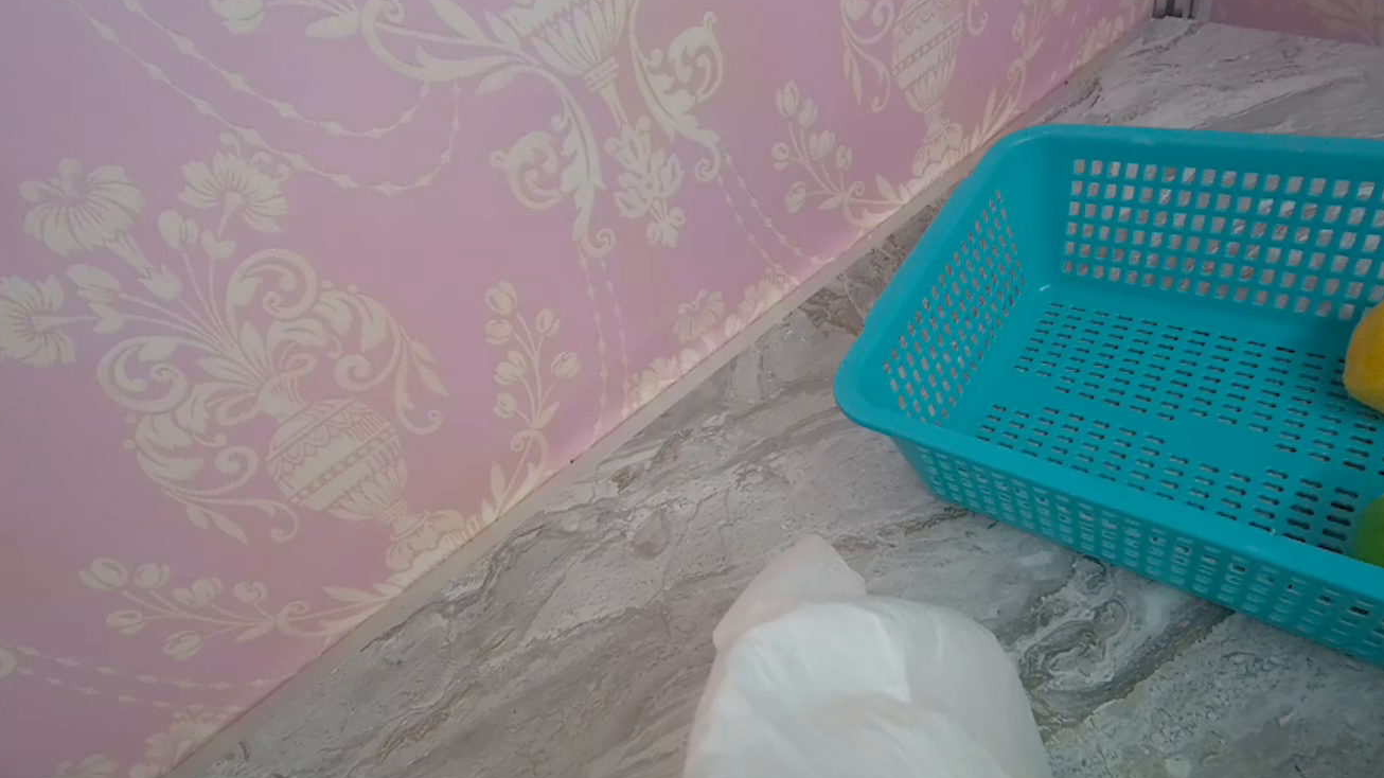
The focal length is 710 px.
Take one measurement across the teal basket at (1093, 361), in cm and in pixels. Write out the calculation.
Actual size: about 26.6 cm
Edge pixels: (1287, 629), (1312, 139)
Apparent size = sqrt((1312 - 1287)^2 + (629 - 139)^2) = 491 px
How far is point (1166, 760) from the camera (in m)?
0.336
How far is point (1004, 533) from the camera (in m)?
0.431
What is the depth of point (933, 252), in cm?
45.9
